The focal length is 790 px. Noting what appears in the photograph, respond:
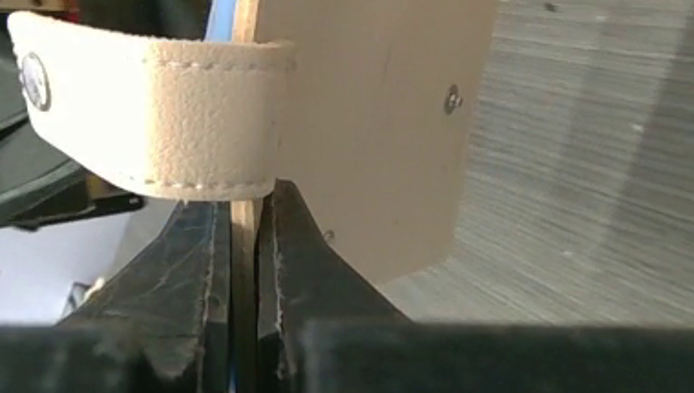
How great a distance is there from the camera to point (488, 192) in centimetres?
35.4

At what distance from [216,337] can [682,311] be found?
22.9 centimetres

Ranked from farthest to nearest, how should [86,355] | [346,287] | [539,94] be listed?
1. [539,94]
2. [346,287]
3. [86,355]

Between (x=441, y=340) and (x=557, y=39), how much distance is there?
0.327 m

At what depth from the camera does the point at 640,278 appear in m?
0.283

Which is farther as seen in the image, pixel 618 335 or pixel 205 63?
pixel 205 63

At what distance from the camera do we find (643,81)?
30.1cm

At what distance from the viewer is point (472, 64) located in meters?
0.228

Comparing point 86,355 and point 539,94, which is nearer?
point 86,355

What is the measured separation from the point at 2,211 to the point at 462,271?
0.650ft

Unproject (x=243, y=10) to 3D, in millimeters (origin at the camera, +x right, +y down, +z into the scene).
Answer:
(-15, -27, 113)

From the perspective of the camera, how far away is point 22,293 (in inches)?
31.86

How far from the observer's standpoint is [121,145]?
4.11 inches

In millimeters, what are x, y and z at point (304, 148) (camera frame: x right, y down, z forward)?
(-8, -9, 143)

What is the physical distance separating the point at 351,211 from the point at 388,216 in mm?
23

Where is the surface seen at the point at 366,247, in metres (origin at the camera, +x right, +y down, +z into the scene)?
(0.004, 0.011, 0.183)

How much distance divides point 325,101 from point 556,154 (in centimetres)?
20.0

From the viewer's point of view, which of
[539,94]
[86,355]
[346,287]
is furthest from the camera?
[539,94]

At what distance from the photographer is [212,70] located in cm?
10.0

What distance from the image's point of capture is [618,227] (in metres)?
0.295

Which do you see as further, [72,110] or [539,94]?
[539,94]

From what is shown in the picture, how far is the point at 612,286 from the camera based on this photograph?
0.956 ft

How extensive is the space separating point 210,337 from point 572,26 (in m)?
0.294
